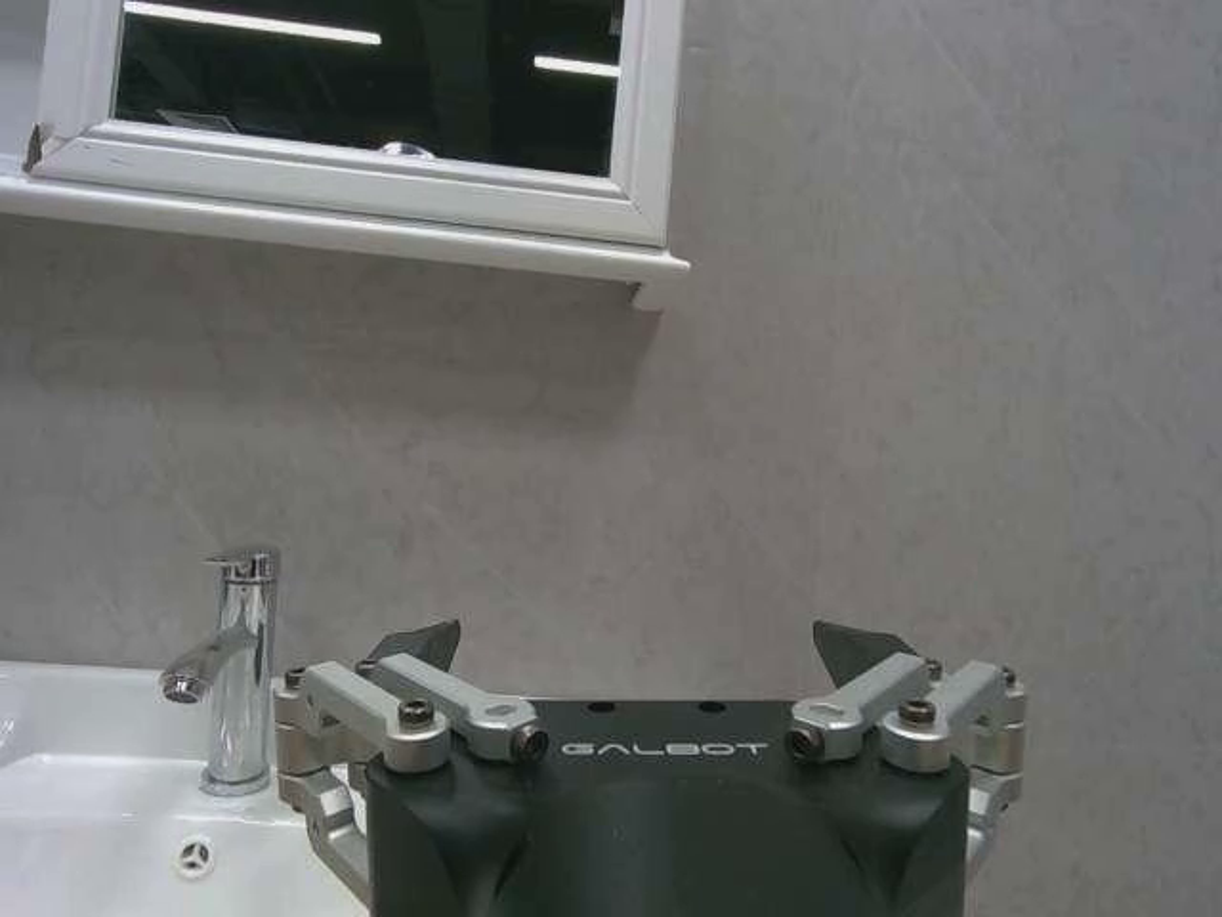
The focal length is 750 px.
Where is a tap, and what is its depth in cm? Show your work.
Position in the image: (249, 621)
Opposite edges: (210, 793), (222, 554)
Size in the image = sqrt((222 - 210)**2 + (793 - 554)**2) = 239 px
True size ~ 18.3 cm
Depth = focal length * true size / size in the image = 750 * 18.3 / 239 = 57.4 cm
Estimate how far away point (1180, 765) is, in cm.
70.0
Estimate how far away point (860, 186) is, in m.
0.694
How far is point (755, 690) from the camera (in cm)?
67.6
